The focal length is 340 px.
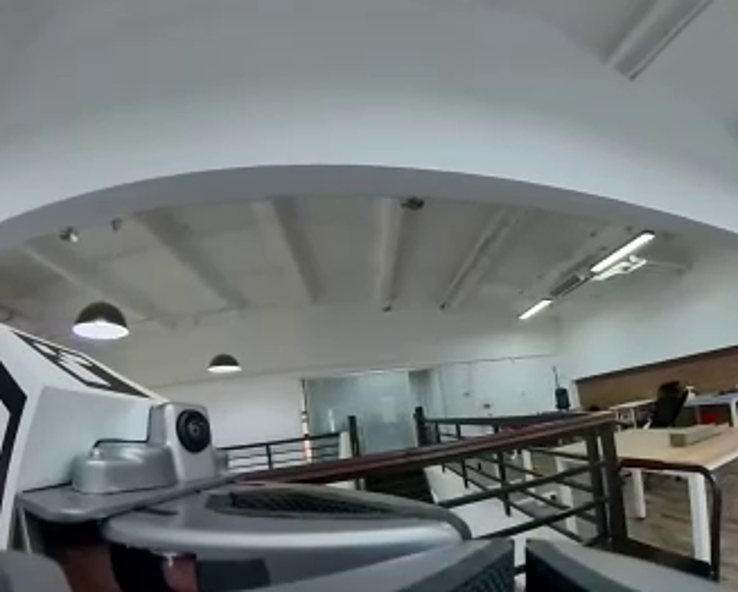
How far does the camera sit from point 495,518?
2496 mm

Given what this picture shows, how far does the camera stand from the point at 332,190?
1.641 meters

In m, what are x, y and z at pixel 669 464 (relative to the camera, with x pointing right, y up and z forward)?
(0.924, -0.521, 0.702)

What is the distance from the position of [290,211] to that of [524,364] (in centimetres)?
493.6

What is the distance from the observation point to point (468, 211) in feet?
13.913

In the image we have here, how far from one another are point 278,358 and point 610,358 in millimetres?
6553

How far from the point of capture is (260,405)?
6.958 m

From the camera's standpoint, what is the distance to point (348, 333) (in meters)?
7.104

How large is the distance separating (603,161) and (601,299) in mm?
5281

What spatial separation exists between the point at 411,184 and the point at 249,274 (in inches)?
196.07

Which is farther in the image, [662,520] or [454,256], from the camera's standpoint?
[454,256]

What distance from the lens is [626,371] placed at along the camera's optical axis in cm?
493.4

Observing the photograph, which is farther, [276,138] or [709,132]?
[709,132]

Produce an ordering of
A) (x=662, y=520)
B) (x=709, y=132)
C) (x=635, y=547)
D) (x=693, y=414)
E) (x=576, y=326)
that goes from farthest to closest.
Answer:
1. (x=576, y=326)
2. (x=693, y=414)
3. (x=709, y=132)
4. (x=662, y=520)
5. (x=635, y=547)

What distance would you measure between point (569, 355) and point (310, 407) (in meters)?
5.765

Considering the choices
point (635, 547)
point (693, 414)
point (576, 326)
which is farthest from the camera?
point (576, 326)

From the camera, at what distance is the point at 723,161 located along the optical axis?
1.808 metres

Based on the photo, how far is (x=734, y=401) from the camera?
2.277 m

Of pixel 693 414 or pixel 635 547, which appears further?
pixel 693 414

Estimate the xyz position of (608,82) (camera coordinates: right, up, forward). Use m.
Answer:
(1.441, 1.588, 1.860)

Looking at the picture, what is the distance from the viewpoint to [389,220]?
4337 mm

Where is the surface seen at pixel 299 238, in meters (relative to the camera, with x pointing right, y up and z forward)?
(-0.973, 0.793, 5.113)

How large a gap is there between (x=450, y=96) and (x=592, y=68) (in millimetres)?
1227
